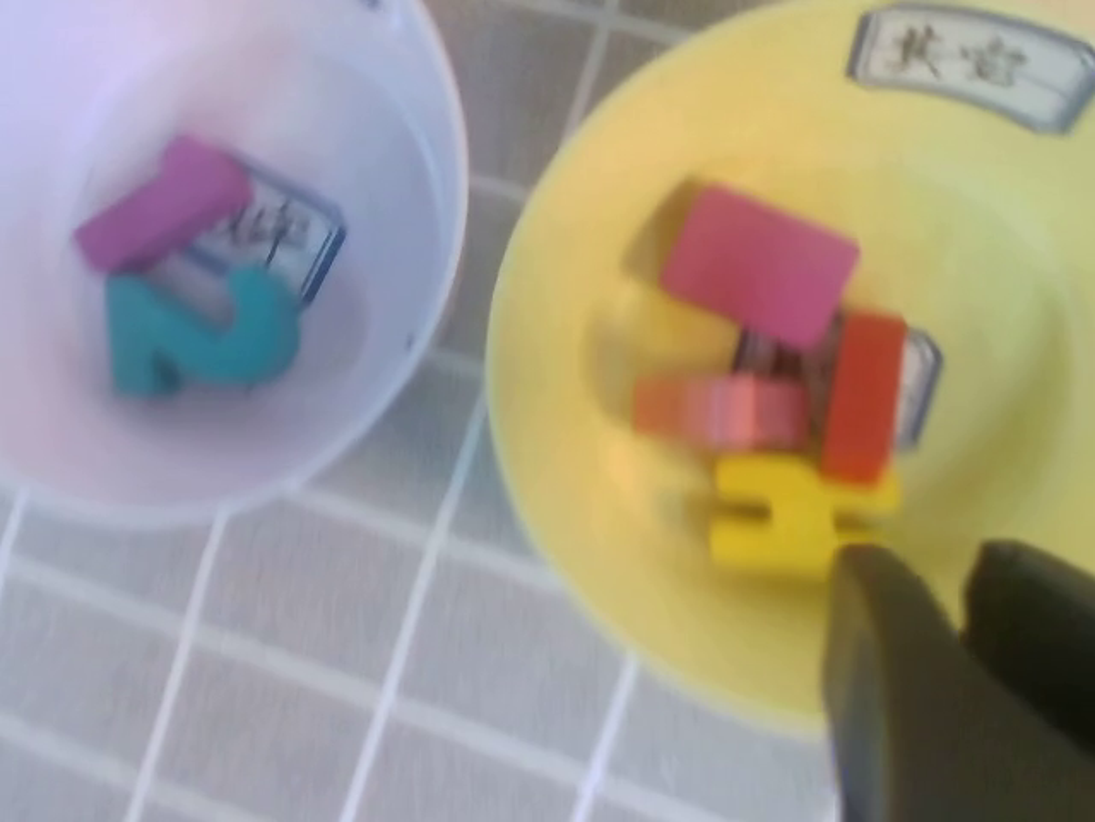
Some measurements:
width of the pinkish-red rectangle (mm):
22
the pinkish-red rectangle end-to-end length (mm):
32
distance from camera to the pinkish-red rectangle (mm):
197
